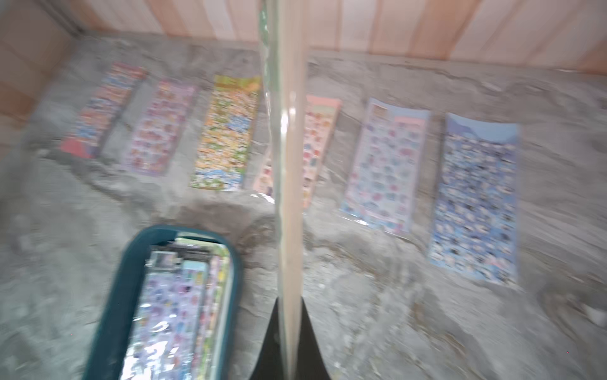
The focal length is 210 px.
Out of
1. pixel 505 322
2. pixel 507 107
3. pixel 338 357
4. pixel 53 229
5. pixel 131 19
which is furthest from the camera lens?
pixel 131 19

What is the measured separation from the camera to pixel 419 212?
0.308 m

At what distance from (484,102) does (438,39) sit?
0.126 meters

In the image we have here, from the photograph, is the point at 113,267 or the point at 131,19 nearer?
the point at 113,267

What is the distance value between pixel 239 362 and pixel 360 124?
0.381 m

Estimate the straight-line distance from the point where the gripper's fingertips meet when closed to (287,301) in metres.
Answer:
0.008

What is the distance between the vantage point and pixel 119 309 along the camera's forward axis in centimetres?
28.4

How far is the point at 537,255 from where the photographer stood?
271 mm

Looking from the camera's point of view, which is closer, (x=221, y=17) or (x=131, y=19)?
(x=221, y=17)

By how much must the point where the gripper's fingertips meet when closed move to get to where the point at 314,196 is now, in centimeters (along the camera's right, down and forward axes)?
(3.6, -3.7, 24.5)

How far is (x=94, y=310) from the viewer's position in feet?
1.130

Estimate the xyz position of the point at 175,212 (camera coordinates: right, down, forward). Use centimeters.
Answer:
(-20.4, 4.1, 37.4)

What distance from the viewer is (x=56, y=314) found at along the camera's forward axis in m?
0.352

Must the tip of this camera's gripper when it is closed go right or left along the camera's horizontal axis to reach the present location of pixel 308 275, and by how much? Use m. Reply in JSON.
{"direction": "right", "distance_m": 0.025}

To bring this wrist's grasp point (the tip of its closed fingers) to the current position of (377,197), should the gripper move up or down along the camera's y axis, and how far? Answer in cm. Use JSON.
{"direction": "up", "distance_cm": 3.7}

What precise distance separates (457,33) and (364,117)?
19.4 cm

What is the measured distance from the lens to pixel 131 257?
29.6 centimetres

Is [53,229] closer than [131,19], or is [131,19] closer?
[53,229]

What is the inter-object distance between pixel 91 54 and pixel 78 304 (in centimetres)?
56.3

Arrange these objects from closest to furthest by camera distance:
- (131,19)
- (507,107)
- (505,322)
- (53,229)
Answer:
(505,322)
(507,107)
(53,229)
(131,19)

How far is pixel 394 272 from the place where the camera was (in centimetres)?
29.1

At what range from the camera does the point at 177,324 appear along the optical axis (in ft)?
0.969

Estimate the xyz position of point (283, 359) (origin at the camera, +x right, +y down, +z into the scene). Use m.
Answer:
(-0.002, 0.047, 0.063)

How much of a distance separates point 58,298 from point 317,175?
47.9cm

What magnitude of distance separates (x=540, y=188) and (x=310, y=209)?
0.320m

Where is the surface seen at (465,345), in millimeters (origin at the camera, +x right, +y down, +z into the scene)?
(211, 178, 257)

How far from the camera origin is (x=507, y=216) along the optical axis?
0.947 feet
